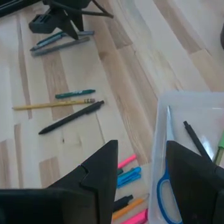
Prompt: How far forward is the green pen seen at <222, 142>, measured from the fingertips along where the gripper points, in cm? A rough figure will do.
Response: 19 centimetres

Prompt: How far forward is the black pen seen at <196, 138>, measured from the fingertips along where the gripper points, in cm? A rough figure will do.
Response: 21 centimetres

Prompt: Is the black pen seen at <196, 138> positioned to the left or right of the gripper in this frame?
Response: right

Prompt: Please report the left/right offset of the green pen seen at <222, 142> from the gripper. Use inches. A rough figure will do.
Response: right by 6 inches

